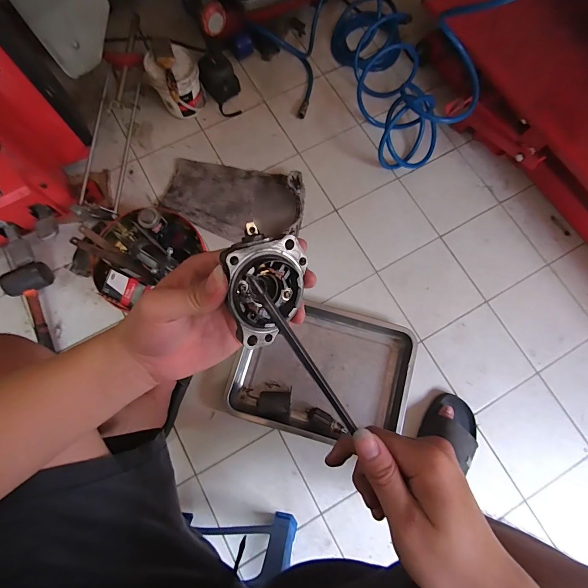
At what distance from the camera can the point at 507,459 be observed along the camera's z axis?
754 mm

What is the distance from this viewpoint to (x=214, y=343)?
278 millimetres

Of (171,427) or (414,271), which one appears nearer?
(171,427)

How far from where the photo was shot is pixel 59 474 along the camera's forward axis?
0.31 meters

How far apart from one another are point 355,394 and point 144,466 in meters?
0.48

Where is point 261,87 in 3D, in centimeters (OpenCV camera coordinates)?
(-9.4, -59.5, 97.9)

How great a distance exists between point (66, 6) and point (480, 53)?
970mm

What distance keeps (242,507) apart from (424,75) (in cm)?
122.5

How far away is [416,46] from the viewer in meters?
1.00

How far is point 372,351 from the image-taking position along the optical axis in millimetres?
795

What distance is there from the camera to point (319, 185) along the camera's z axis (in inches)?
35.67

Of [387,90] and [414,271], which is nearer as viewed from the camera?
[414,271]

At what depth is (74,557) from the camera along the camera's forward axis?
29.9 cm

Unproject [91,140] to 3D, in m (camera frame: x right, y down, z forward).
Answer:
(-0.508, -0.385, 0.849)

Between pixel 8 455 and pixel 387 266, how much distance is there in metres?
0.77

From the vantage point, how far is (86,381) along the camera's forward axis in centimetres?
25.2

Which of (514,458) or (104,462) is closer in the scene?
(104,462)

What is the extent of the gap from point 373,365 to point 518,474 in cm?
39.2

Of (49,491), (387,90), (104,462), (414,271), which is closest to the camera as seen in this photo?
(49,491)

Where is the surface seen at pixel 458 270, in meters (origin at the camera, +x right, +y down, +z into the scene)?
(0.416, -0.060, 0.856)

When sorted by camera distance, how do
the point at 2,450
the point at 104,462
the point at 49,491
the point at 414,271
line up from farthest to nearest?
the point at 414,271, the point at 104,462, the point at 49,491, the point at 2,450

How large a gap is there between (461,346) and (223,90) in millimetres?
908

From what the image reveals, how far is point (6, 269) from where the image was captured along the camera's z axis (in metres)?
0.82
